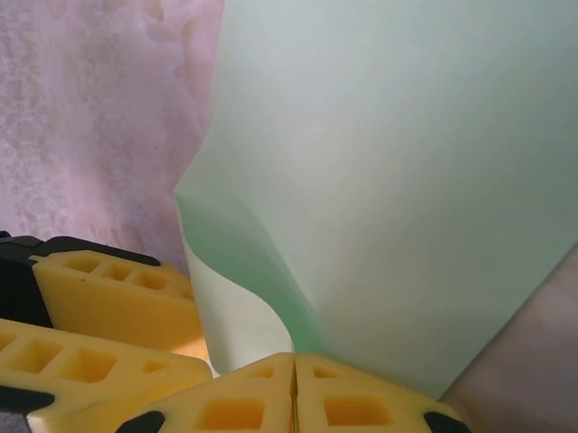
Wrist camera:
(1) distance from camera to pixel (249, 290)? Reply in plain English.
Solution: Measured from the camera, pixel (249, 290) is 114 mm away.
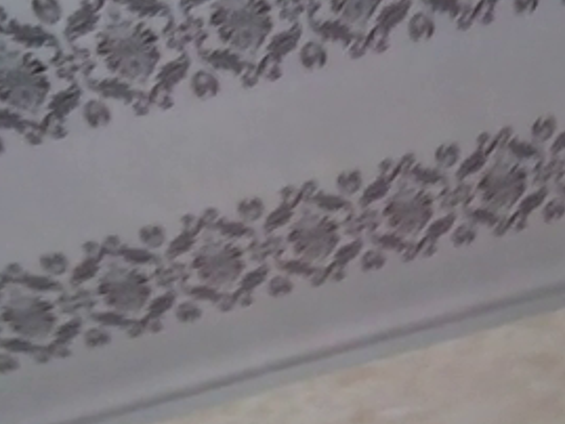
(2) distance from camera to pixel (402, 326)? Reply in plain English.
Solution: Measured from the camera, pixel (402, 326) is 528 mm away.
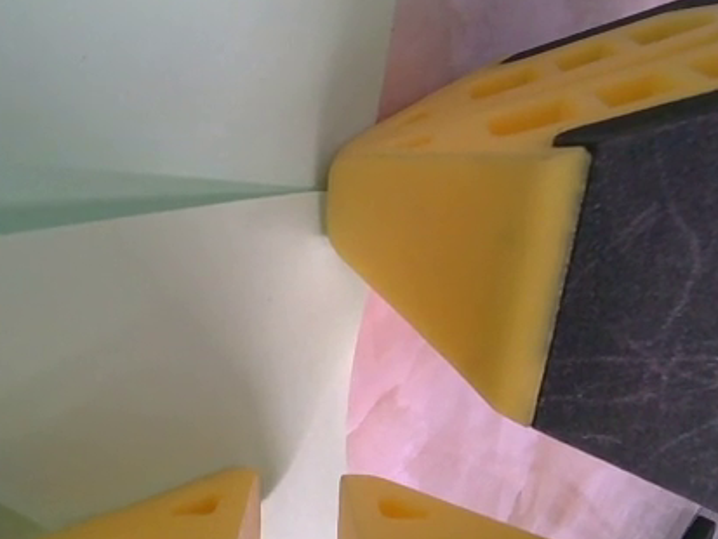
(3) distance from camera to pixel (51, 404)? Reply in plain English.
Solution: Measured from the camera, pixel (51, 404) is 77 mm away.
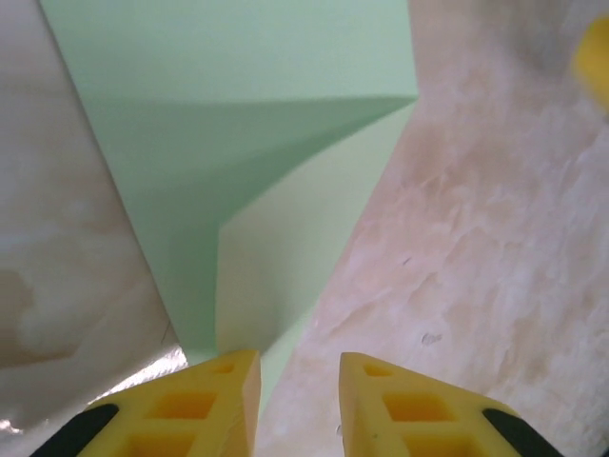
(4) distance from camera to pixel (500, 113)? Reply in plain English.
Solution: Measured from the camera, pixel (500, 113) is 166 mm away.
